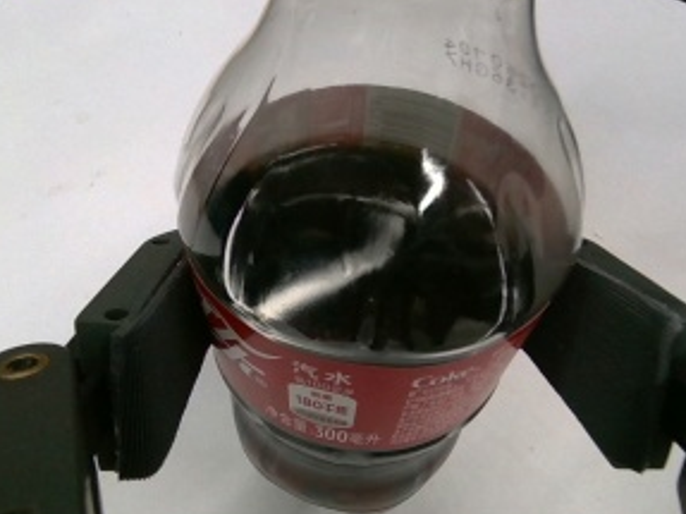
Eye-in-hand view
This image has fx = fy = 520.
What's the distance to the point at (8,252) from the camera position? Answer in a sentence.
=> Relative to the camera, the point at (8,252) sits at a depth of 22.2cm.
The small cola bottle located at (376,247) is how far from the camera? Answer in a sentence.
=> The camera sees the small cola bottle located at (376,247) at a depth of 6.3cm.
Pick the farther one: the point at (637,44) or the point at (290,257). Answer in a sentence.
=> Between the point at (637,44) and the point at (290,257), the more distant from the lens is the point at (637,44).
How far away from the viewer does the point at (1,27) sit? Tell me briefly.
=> Measured from the camera, the point at (1,27) is 31.1cm away.
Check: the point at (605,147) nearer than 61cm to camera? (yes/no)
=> Yes.
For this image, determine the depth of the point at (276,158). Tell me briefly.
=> The depth of the point at (276,158) is 6.6cm.
